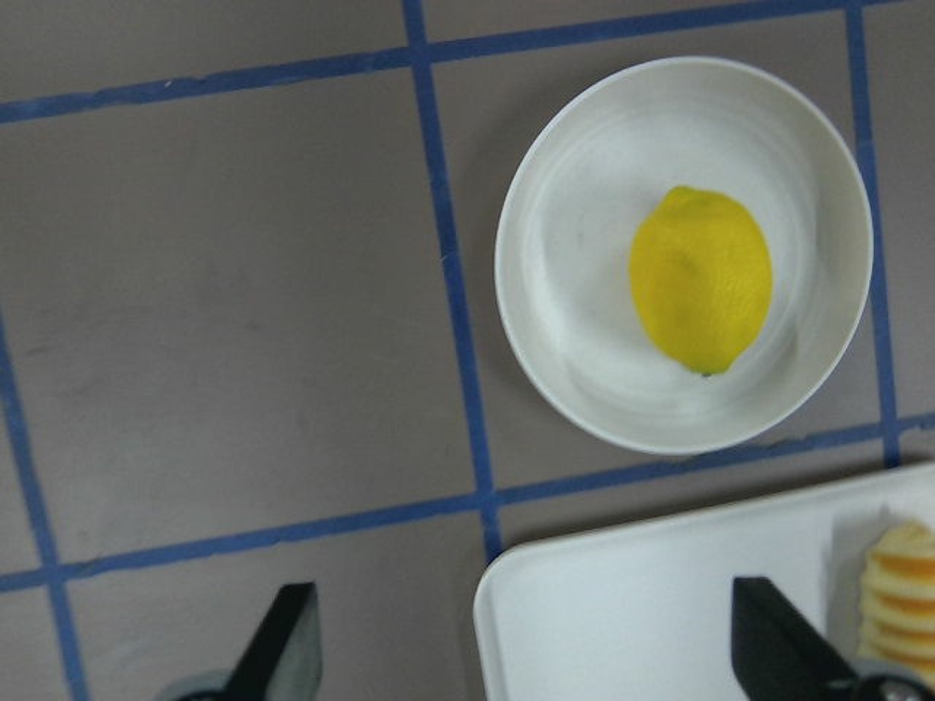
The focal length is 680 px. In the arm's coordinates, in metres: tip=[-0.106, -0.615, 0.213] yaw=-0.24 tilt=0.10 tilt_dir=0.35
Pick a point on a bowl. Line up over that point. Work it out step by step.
Bowl: pixel (699, 123)
Spot straight below the gripper: (462, 433)
Gap right in the image: about 0.128 m
Gap up in the image: about 0.163 m
Image right, in the arm's axes = (cos(yaw), sin(yaw)) = (cos(-0.24), sin(-0.24)) = (0.971, -0.238)
Image up, in the arm's axes = (-sin(yaw), cos(yaw)) = (0.238, 0.971)
Move = gap right * image right + gap up * image up = 0.128 * (0.971, -0.238) + 0.163 * (0.238, 0.971) = (0.163, 0.128) m
Goal = tip + move = (-0.106, -0.615) + (0.163, 0.128) = (0.057, -0.487) m
Distance to move = sqrt(0.163^2 + 0.128^2) = 0.207 m
Lined up to begin with (within 0.02 m)? 0.207 >= 0.02, so no
